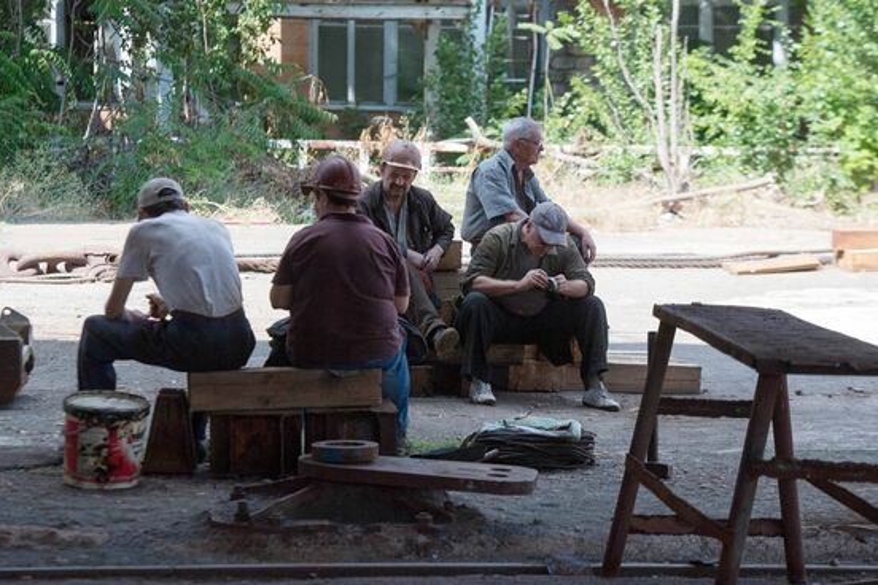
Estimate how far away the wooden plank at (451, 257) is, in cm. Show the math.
Edge pixels: (453, 239), (453, 271)
True span: about 19.8 cm
Span in pixels = 271 - 239 = 32 px
Focal length: about 1690 px
Distance = focal length * true span / span in pixels = 1690 * 19.8 / 32 = 1045.7 cm
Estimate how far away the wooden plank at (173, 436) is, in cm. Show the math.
Edge pixels: (170, 387), (169, 475)
True span: about 39.2 cm
Span in pixels = sqrt((170 - 169)^2 + (475 - 387)^2) = 88 px
Distance = focal length * true span / span in pixels = 1690 * 39.2 / 88 = 752.8 cm
